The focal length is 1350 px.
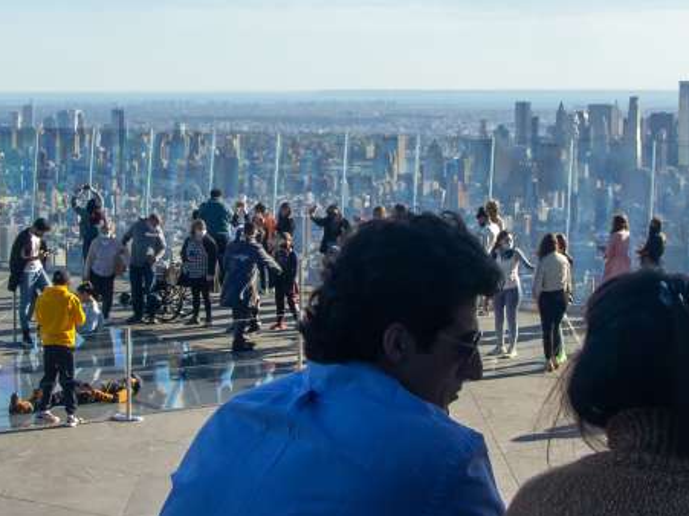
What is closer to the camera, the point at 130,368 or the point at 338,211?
the point at 130,368

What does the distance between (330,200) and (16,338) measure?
609 centimetres

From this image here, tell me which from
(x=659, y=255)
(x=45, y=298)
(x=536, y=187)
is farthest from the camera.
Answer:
(x=536, y=187)

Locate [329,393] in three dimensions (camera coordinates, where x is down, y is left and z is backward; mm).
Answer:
(187, 20, -1876)

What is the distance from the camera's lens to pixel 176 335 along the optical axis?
14356 mm

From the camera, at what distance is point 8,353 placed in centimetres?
1358

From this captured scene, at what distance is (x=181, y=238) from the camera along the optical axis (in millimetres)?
18686

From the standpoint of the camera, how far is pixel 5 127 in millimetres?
22340

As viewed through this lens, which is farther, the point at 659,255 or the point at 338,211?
the point at 338,211

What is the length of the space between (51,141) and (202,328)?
26.5ft

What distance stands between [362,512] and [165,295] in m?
14.1

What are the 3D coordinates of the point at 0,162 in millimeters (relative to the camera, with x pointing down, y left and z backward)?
(-1471, 5238, -21293)

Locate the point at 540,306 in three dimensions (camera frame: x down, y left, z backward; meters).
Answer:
(0.45, -1.83, -12.47)

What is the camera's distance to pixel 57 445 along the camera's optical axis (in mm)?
10304

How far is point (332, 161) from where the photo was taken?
66.2 ft

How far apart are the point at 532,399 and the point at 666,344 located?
9.91 meters

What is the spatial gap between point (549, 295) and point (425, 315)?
1045 cm

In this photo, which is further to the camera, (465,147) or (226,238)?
(465,147)

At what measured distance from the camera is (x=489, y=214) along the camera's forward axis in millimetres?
13812

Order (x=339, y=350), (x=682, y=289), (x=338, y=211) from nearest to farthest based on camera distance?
(x=682, y=289) < (x=339, y=350) < (x=338, y=211)

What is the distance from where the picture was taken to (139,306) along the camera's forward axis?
15557 mm

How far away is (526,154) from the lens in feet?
62.3

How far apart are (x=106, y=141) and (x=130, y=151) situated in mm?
614
